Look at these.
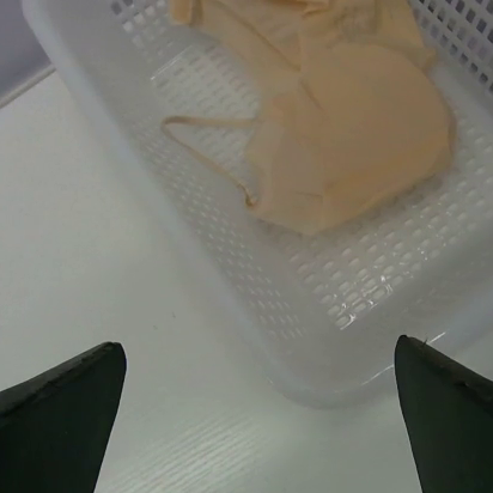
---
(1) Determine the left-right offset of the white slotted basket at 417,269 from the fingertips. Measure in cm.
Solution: right by 10.6
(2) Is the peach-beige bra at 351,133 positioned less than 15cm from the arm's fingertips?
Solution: No.
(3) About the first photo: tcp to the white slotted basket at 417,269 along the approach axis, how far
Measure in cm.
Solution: 14.3
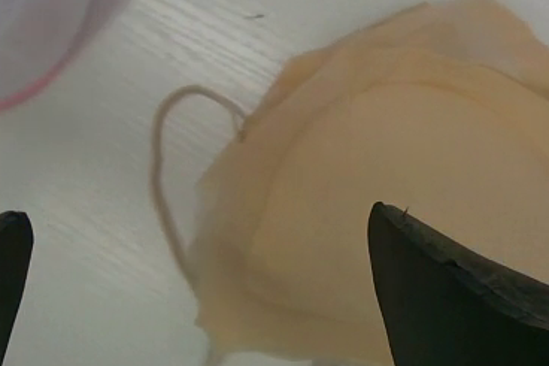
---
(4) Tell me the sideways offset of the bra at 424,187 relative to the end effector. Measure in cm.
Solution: right by 8.4
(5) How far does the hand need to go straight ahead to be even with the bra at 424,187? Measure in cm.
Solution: 5.0
